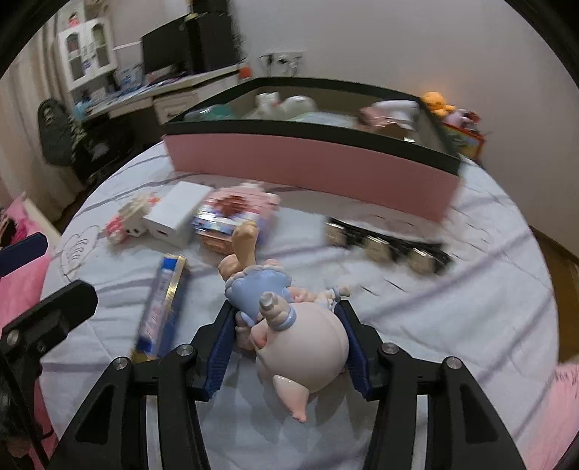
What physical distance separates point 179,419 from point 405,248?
142 mm

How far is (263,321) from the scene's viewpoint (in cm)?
8.4

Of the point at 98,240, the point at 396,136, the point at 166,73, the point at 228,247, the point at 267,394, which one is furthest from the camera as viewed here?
the point at 166,73

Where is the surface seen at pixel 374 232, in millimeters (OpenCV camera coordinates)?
(54, -2, 141)

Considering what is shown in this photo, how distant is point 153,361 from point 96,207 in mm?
226

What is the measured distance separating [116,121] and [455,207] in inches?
77.97

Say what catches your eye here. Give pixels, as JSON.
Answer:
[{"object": "blue dress", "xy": [260, 291]}]

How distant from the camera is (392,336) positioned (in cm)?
10.3

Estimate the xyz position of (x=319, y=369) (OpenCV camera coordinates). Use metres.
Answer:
(0.011, 0.048, 0.071)

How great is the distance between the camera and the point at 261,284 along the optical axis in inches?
3.82

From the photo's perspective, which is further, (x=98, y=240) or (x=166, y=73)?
(x=166, y=73)

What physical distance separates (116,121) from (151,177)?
172.7 cm

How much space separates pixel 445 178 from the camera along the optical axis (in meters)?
0.135

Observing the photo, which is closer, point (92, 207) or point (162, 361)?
point (162, 361)

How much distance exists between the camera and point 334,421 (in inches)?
2.98

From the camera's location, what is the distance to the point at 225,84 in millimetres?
1022

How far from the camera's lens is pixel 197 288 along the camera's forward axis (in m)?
0.128

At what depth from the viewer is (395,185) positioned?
0.514 ft
